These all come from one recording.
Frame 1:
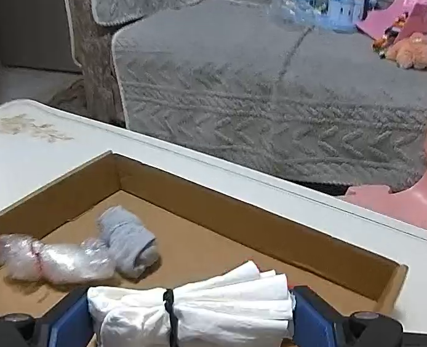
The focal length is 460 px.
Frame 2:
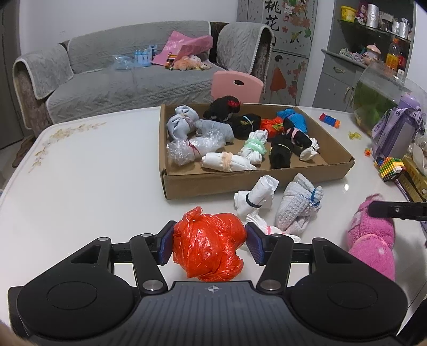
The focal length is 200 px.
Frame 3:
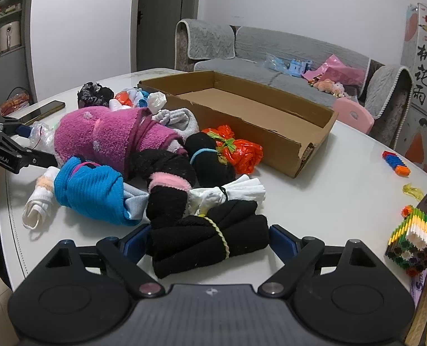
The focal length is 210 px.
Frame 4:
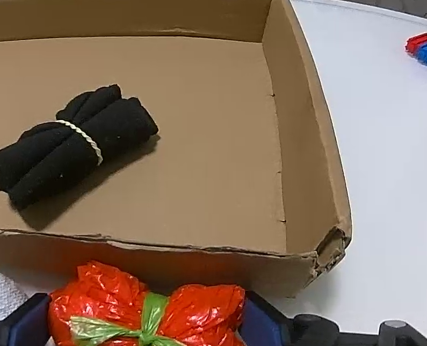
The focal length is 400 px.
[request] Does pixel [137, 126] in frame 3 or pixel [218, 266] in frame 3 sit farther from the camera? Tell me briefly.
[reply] Pixel [137, 126] in frame 3, I'd say.
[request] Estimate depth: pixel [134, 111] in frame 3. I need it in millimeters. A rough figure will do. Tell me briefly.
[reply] 183 millimetres or so.
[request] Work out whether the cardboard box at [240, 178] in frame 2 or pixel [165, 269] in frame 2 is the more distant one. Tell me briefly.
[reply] The cardboard box at [240, 178] in frame 2, I'd say.
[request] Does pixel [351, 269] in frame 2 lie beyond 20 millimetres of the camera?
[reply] Yes.
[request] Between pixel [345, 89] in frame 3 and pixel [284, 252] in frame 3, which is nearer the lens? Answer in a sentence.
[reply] Pixel [284, 252] in frame 3 is closer.
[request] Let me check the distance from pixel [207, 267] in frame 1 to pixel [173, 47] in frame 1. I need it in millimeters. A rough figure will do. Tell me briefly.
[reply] Around 1007 millimetres.
